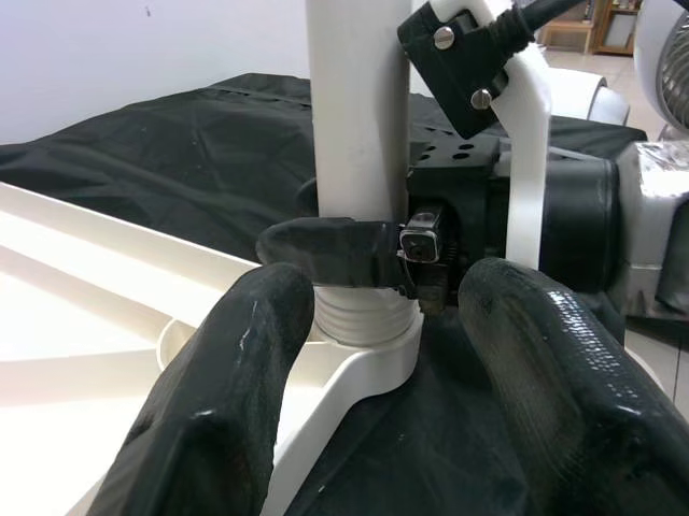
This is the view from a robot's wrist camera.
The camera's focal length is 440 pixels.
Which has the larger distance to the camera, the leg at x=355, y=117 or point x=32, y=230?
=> Point x=32, y=230.
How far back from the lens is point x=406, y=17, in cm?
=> 13.9 cm.
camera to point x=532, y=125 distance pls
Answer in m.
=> 0.121 m.
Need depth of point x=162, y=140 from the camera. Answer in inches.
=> 19.4 in.
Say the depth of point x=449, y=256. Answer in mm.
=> 148 mm.
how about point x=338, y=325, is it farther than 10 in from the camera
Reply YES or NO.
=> NO.
